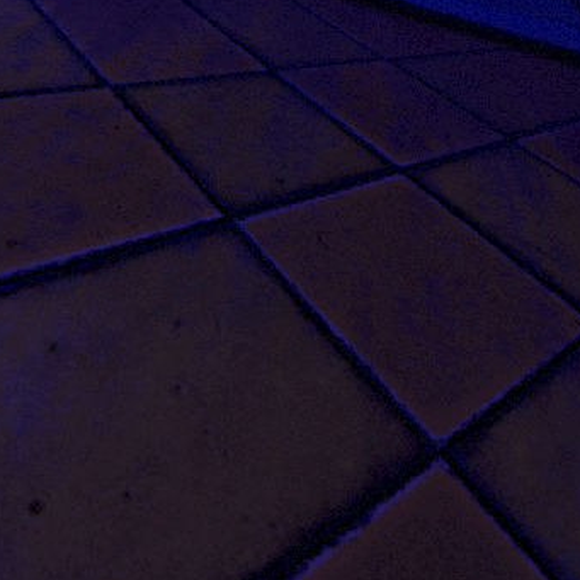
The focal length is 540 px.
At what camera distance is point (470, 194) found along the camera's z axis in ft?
3.75

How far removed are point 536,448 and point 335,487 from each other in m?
0.28

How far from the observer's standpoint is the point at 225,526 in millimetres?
554

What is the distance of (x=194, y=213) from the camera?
0.85 meters

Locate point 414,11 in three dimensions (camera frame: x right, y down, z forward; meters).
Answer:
(0.46, -1.06, 1.99)

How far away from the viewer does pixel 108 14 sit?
4.21 ft

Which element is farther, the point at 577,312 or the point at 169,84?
the point at 169,84

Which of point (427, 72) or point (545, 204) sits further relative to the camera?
point (427, 72)

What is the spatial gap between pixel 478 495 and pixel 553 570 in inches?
3.6

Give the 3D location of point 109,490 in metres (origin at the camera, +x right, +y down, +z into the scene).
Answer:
(-0.18, 0.19, 0.54)

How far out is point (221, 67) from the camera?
1.25 m

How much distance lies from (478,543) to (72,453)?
428 millimetres

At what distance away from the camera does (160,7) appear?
55.3 inches

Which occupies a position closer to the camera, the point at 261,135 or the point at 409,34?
the point at 261,135

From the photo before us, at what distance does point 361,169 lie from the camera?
3.58ft

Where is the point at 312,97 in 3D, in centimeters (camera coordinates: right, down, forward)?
(5, -46, 126)

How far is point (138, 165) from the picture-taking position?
892 mm

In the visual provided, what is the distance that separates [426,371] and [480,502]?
168 millimetres

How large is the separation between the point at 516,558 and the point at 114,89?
3.25 ft

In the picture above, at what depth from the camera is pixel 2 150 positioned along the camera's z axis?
82 centimetres

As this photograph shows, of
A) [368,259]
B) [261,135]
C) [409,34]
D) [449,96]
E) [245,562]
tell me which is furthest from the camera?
[409,34]

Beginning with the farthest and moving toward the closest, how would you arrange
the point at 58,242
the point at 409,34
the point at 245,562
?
the point at 409,34
the point at 58,242
the point at 245,562

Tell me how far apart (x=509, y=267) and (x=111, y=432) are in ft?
2.40
